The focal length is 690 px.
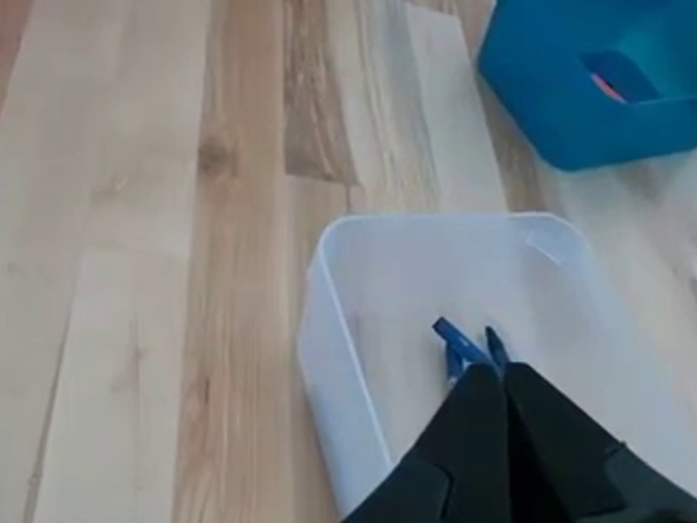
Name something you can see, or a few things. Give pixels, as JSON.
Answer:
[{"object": "clear bin", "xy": [356, 346]}]

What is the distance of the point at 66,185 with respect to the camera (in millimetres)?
313

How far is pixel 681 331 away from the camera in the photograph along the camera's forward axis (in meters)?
0.385

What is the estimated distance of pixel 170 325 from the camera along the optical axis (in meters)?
0.290

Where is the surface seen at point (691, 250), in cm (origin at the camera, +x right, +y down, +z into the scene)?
(22.5, -0.7, 43.1)

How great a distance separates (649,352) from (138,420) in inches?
10.50

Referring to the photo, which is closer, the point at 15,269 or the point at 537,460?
the point at 537,460

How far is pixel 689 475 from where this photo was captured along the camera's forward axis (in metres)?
0.326

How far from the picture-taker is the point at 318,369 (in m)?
0.278

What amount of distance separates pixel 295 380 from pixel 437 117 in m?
0.208

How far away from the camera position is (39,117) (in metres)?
0.329

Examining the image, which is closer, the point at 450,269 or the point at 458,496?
the point at 458,496

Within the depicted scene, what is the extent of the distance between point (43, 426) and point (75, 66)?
0.617ft

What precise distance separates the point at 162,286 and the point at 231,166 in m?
0.080

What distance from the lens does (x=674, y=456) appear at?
33.1 cm

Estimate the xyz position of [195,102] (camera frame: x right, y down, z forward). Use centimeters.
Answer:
(-7.8, -8.2, 36.7)

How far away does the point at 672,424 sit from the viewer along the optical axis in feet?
1.126

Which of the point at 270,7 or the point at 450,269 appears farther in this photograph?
the point at 270,7
